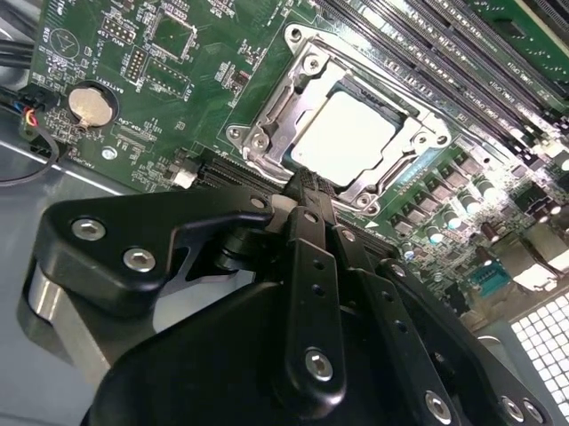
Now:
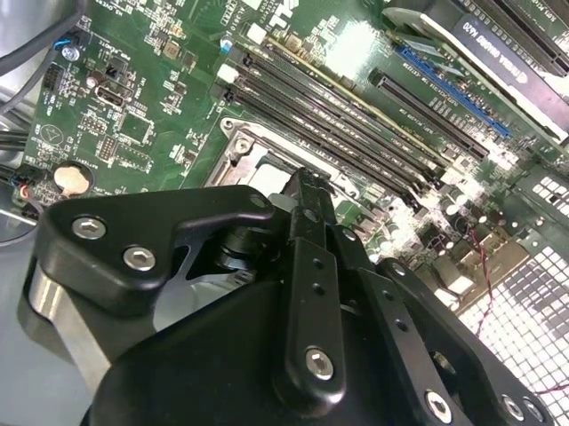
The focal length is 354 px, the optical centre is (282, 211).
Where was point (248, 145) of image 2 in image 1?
[320, 64]
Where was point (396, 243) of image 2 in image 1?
[485, 205]
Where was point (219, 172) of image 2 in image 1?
[278, 102]
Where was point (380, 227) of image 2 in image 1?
[468, 185]
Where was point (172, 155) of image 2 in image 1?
[218, 77]
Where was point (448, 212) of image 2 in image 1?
[563, 167]
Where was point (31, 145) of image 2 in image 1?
[39, 58]
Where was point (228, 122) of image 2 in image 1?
[294, 32]
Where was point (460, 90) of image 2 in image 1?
out of view
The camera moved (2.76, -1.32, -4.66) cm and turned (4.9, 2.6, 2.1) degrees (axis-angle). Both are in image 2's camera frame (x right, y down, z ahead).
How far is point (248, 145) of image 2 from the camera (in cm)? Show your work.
In image 1: (320, 64)
Lens distortion: small
With the camera's turn undone = (320, 64) rotated by (-4.9, -2.6, -2.1) degrees = (298, 98)
Shift in x = 298 - 248 = 50 px
Pixels from centre = 298 - 282 = 16 px
Depth = (focal length * move right - pixels from centre * move ahead) / shift = (354 * 2.76 - 16 * (-4.66)) / 50 = (977.04 - (-74.56)) / 50 = 1051.6 / 50 = 21.0 cm
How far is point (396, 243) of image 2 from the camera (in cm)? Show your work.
In image 1: (485, 205)
Lens distortion: small
With the camera's turn undone = (485, 205) rotated by (-4.9, -2.6, -2.1) degrees = (465, 228)
Shift in x = 465 - 396 = 69 px
Pixels from centre = 465 - 282 = 183 px
Depth = (focal length * move right - pixels from centre * move ahead) / shift = (354 * 2.76 - 183 * (-4.66)) / 69 = (977.04 - (-852.78)) / 69 = 1829.82 / 69 = 26.5 cm
